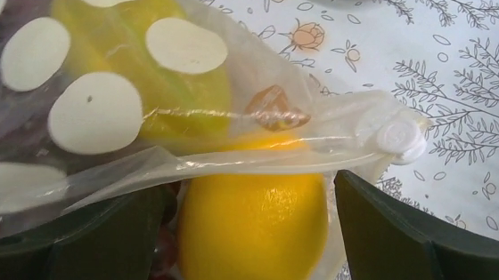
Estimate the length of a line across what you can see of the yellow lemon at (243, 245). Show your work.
True size ≈ 6.0 cm
Endpoints: (179, 246), (324, 244)
Apparent size = √((324 − 179)² + (246 − 244)²) = 145 px
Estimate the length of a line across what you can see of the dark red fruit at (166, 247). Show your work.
True size ≈ 1.7 cm
Endpoints: (161, 273), (170, 231)
Apparent size = √((170 − 161)² + (273 − 231)²) = 43 px
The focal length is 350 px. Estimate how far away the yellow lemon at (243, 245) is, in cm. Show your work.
Distance = focal length × true size ÷ apparent size = 350 × 6.0 ÷ 145 = 14.5 cm
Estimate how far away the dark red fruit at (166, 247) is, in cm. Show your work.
Distance = focal length × true size ÷ apparent size = 350 × 1.7 ÷ 43 = 13.8 cm
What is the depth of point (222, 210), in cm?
13.7
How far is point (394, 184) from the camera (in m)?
0.20
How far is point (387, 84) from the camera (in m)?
0.21
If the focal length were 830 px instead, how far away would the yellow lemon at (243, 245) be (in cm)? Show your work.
Distance = focal length × true size ÷ apparent size = 830 × 6.0 ÷ 145 = 34.3 cm
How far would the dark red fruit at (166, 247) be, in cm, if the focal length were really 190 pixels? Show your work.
Distance = focal length × true size ÷ apparent size = 190 × 1.7 ÷ 43 = 7.5 cm
